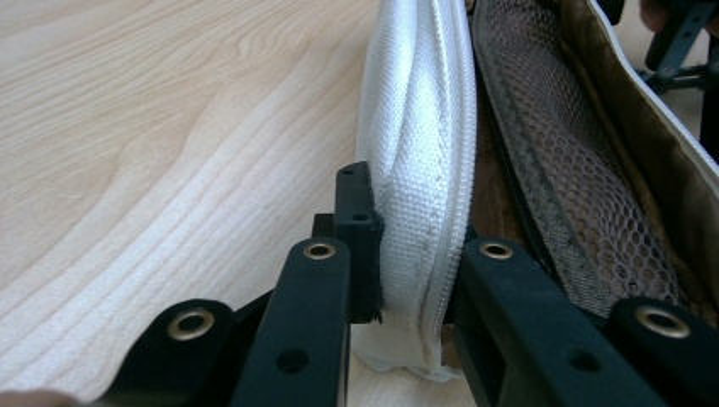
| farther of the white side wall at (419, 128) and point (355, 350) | point (355, 350) |
